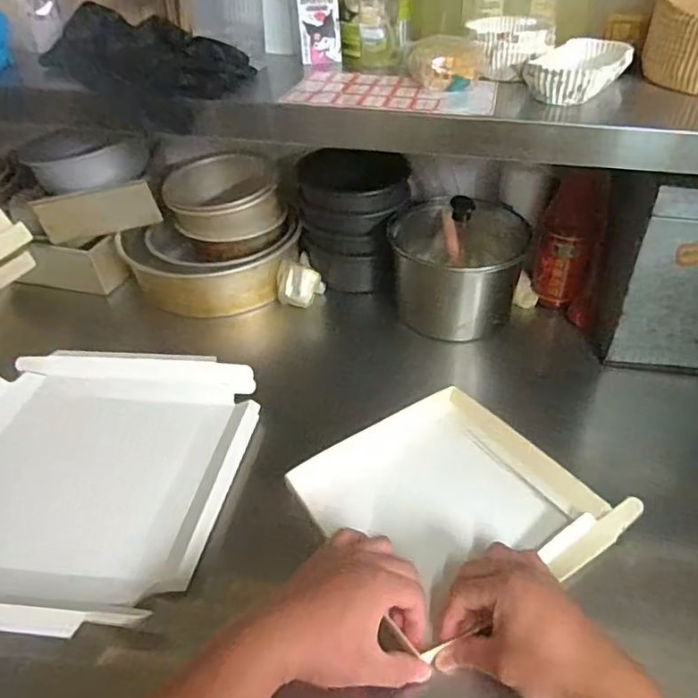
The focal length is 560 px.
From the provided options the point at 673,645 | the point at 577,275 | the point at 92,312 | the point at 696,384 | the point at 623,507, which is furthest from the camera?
the point at 92,312

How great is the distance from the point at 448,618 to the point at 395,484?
6.48 inches

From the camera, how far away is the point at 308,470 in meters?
0.583

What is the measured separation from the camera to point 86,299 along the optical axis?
862 mm

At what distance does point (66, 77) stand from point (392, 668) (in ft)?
2.150

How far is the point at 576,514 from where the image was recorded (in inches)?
20.62

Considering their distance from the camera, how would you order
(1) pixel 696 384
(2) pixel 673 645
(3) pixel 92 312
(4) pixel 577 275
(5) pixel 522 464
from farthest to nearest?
(3) pixel 92 312 > (4) pixel 577 275 > (1) pixel 696 384 > (5) pixel 522 464 > (2) pixel 673 645

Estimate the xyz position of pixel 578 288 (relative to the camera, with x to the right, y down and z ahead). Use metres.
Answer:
(0.328, -0.086, 0.764)

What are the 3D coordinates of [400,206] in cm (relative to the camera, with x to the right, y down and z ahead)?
(7.7, -19.9, 78.5)

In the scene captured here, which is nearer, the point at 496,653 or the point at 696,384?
the point at 496,653

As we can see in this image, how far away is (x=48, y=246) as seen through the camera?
81.6 centimetres

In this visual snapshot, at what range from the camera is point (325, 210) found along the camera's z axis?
831 mm

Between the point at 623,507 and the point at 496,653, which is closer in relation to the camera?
the point at 496,653

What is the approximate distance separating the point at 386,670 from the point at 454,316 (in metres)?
0.465

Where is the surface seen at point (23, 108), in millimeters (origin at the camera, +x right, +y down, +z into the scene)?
(-546, -411, 1035)

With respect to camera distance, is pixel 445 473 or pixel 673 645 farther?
pixel 445 473

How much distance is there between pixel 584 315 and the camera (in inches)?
30.17

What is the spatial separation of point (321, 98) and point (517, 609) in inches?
19.07

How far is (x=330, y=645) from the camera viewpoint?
41.0 cm

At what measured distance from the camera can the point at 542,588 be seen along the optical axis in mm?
414

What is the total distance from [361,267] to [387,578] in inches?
20.18

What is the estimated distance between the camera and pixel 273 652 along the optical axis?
0.395m

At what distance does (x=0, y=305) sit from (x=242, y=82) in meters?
0.474
